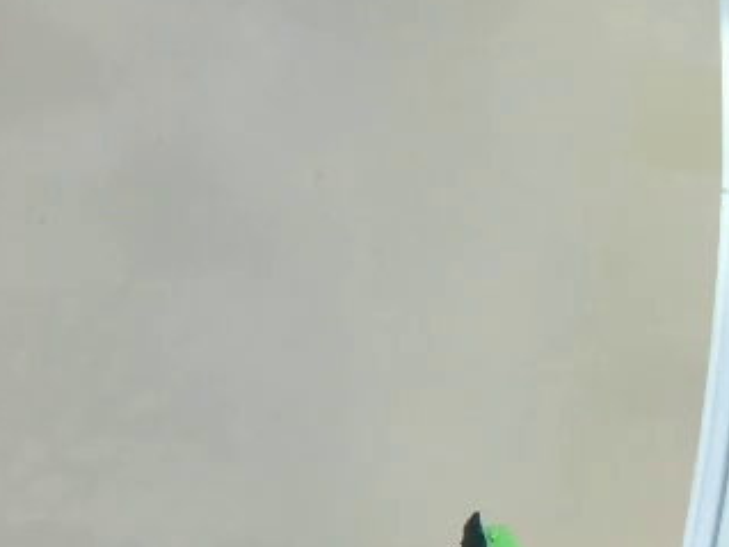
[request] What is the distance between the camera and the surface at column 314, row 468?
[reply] About 285 millimeters
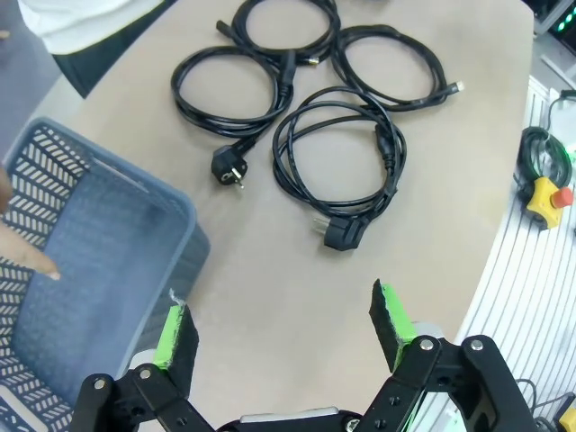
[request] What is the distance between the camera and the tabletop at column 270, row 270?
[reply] About 355 millimeters
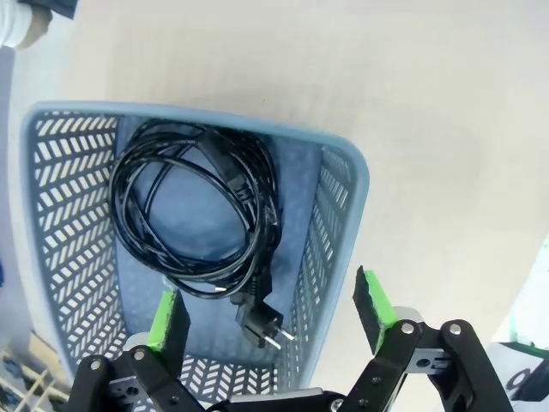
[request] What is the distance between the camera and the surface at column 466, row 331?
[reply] About 87 millimeters
